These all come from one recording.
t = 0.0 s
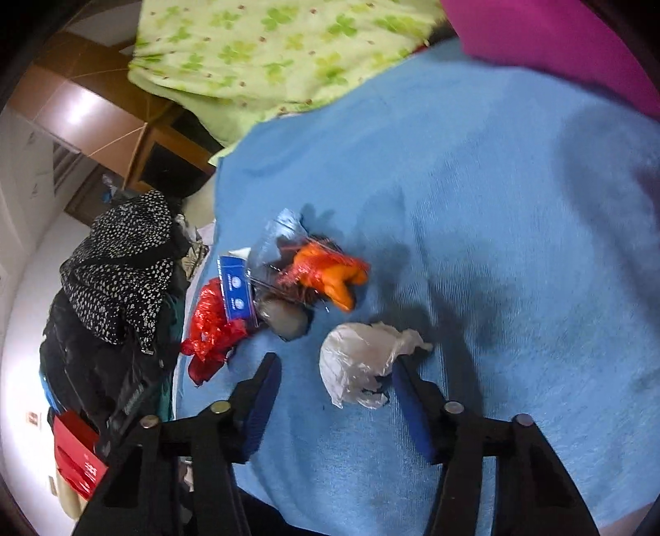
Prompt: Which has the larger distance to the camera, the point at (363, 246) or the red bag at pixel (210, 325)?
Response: red bag at pixel (210, 325)

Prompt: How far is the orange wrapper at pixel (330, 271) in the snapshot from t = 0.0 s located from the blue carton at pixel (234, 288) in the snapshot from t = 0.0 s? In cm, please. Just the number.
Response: 12.3

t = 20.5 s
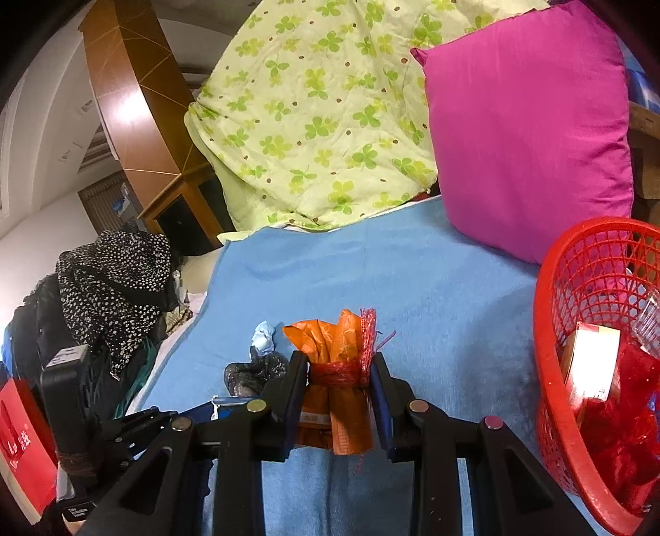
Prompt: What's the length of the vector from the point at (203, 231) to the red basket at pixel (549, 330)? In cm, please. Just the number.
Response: 122.3

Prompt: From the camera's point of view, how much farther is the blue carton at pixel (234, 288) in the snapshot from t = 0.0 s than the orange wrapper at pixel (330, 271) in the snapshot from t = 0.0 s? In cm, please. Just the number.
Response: 6.8

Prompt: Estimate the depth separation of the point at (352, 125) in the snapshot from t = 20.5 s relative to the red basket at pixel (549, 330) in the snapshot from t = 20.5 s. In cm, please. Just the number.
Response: 70.6

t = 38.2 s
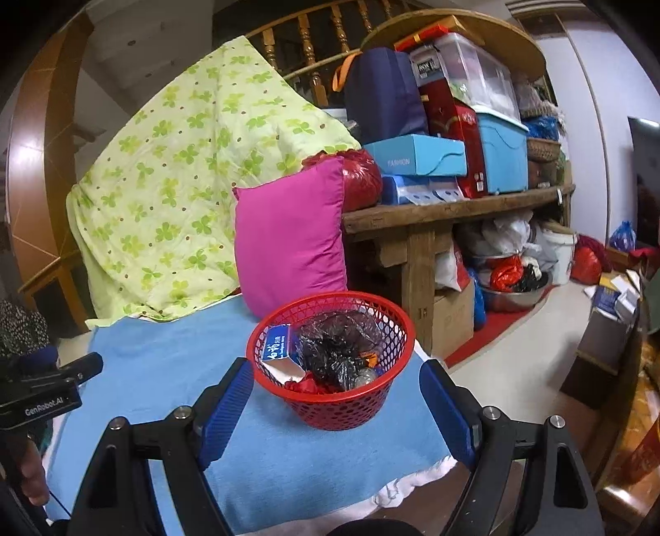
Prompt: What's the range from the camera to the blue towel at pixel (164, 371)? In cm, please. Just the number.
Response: 52.9

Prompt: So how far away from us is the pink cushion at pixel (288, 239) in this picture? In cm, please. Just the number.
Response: 49.6

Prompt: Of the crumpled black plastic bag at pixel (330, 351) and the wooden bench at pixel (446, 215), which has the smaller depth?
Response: crumpled black plastic bag

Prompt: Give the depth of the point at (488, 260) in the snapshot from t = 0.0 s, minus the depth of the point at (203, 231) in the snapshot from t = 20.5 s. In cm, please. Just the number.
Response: -89.6

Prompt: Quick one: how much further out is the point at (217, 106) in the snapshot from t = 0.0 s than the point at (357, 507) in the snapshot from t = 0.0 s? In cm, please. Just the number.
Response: 59.3

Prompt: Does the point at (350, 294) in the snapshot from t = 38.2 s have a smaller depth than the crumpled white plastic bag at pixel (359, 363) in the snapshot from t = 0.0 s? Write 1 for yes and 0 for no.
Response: 0

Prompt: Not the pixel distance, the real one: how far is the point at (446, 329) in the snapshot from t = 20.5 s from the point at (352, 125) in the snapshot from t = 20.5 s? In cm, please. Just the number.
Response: 84.3

